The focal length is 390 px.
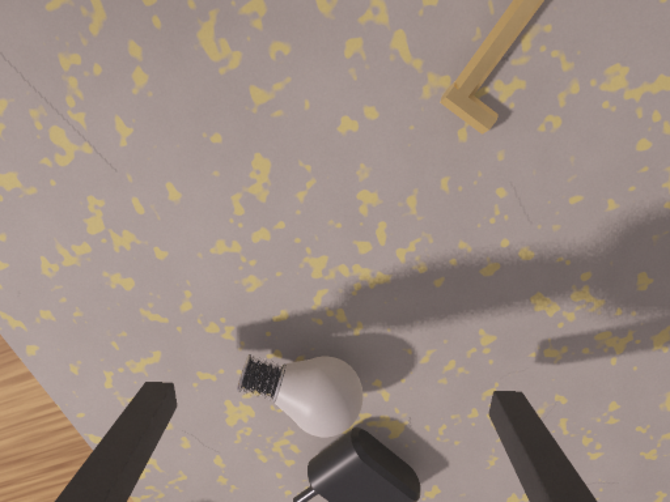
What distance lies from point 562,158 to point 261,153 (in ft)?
0.31

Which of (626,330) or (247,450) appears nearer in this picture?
(626,330)

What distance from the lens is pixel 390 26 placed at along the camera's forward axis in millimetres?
109

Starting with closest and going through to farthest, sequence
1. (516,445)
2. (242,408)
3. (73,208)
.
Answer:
(516,445) < (73,208) < (242,408)

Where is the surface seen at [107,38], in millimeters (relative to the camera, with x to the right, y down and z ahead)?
(-66, -62, 113)

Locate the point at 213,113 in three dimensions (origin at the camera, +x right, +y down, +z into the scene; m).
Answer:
(-0.037, -0.042, 0.119)

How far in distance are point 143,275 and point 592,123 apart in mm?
155

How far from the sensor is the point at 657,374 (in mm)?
148

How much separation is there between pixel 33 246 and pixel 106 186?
0.04m

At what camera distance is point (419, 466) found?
169mm

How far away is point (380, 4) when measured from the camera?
4.23 inches

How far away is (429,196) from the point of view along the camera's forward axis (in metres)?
0.13

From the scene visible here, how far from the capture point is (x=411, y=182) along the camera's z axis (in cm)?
12.5

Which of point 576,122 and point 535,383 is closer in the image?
point 576,122

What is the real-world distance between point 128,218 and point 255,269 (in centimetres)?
4.6

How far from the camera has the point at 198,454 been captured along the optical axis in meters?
0.17

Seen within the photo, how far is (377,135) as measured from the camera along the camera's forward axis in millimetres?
120
